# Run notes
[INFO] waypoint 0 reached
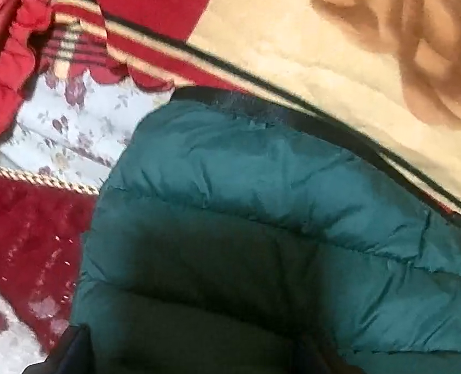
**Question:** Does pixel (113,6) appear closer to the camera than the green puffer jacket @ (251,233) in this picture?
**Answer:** Nope.

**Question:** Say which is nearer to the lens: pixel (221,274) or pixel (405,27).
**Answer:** pixel (221,274)

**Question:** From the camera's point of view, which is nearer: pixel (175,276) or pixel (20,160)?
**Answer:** pixel (175,276)

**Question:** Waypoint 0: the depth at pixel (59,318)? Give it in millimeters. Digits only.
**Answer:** 167

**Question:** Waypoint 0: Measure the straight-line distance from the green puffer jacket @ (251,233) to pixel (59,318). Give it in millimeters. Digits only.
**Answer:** 132

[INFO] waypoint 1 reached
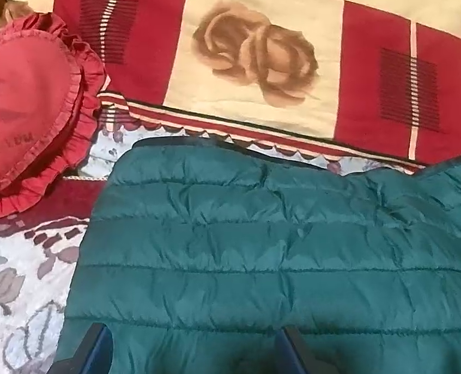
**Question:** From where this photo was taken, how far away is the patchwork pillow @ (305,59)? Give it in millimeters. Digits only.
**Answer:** 517

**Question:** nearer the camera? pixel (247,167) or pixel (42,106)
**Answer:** pixel (247,167)

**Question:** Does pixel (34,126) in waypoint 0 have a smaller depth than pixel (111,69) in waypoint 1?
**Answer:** Yep.

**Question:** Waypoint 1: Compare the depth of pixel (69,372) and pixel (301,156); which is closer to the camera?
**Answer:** pixel (69,372)

